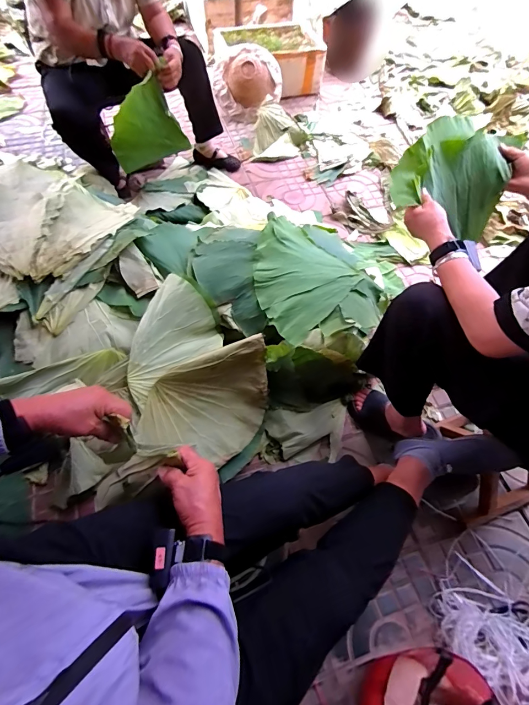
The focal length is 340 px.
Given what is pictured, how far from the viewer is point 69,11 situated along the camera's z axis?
113.0 cm

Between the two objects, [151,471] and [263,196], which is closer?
[151,471]

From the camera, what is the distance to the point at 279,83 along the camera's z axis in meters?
1.81

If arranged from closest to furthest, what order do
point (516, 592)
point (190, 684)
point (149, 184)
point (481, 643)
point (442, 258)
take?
point (190, 684)
point (442, 258)
point (481, 643)
point (516, 592)
point (149, 184)

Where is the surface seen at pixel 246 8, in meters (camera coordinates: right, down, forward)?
(-0.110, -2.053, 2.057)

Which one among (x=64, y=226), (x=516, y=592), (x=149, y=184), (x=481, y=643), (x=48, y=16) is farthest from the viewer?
(x=149, y=184)

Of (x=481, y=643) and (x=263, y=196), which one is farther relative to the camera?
(x=263, y=196)

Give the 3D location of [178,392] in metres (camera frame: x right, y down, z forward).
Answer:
(-0.229, 0.108, 0.916)

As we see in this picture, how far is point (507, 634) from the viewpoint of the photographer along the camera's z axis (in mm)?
754

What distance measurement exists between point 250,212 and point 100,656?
1381 mm

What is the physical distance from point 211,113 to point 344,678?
6.273 feet

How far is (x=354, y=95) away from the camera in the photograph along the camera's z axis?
2.02 m

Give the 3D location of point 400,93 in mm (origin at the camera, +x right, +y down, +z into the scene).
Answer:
(768, -1463, 1950)

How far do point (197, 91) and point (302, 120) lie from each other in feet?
2.03

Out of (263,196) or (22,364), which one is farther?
(263,196)

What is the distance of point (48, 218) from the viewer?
0.96 metres

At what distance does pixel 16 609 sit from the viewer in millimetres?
278

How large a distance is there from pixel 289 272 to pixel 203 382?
38.6 centimetres

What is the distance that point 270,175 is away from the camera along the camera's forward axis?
161.5 cm

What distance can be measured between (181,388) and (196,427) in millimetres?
113

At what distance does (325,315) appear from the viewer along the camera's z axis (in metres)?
0.92

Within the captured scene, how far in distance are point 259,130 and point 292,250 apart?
42.27 inches

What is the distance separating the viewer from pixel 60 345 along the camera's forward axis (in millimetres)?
895
